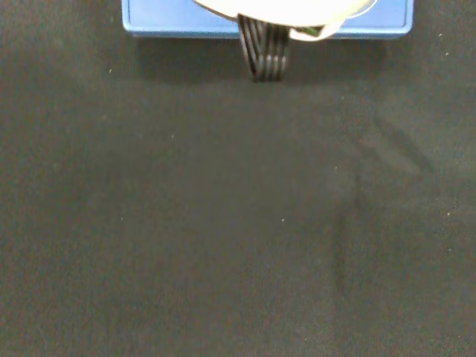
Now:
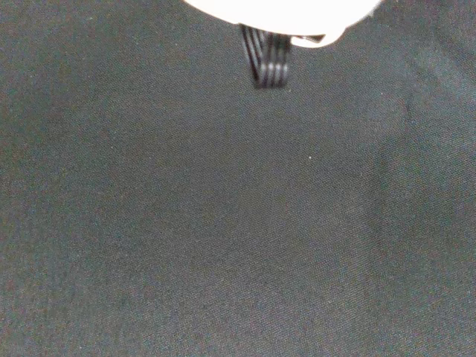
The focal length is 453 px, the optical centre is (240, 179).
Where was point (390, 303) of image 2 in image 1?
[355, 338]
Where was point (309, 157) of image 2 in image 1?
[282, 219]
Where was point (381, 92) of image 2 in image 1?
[335, 167]
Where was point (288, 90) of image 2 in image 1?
[263, 168]
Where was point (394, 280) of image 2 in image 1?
[357, 318]
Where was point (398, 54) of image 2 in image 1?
[346, 137]
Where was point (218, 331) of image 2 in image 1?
out of view
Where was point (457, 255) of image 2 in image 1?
[407, 295]
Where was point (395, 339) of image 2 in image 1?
out of view
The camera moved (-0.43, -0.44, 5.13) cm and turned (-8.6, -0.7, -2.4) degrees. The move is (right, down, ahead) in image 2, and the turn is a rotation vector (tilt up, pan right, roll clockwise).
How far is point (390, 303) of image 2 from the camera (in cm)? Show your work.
Same point in image 1: (355, 338)
Lens distortion: small
Without the rotation = (355, 338) rotated by (8.6, 0.7, 2.4) degrees = (351, 270)
Shift in x = 351 - 390 = -39 px
Pixels from centre = 351 - 240 = 111 px
Depth = (focal length * move right - pixels from centre * move ahead) / shift = (453 * (-0.43) - 111 * 5.13) / (-39) = (-194.79 - 569.43) / (-39) = -764.22 / (-39) = 19.6 cm
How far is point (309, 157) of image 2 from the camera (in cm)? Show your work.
Same point in image 1: (282, 219)
Lens distortion: small
Without the rotation = (282, 219) rotated by (8.6, 0.7, 2.4) degrees = (287, 153)
Shift in x = 287 - 309 = -22 px
Pixels from centre = 287 - 240 = 47 px
Depth = (focal length * move right - pixels from centre * move ahead) / shift = (453 * (-0.43) - 47 * 5.13) / (-22) = (-194.79 - 241.11) / (-22) = -435.9 / (-22) = 19.8 cm
